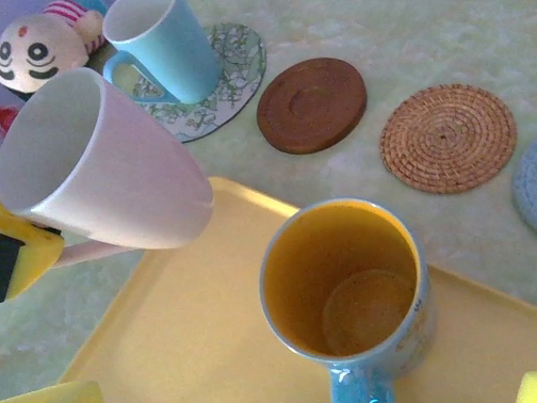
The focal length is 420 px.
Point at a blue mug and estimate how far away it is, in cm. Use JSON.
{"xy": [345, 287], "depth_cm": 31.3}
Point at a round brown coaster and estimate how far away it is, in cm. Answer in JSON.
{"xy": [450, 136], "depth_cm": 34.3}
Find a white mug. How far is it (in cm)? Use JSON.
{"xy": [90, 168], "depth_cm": 18.6}
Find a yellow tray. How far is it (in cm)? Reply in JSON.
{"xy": [204, 388], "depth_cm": 32.6}
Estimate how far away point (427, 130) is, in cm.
35.2
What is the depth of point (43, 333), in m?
0.408
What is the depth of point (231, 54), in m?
0.481
